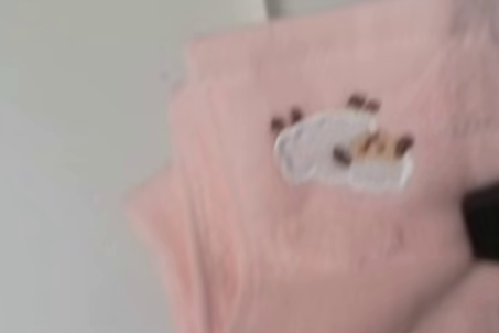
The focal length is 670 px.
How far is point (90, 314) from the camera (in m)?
0.360
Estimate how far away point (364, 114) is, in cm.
33.7
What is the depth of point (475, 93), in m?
0.335
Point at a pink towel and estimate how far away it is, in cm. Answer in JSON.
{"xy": [336, 133], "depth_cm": 33.7}
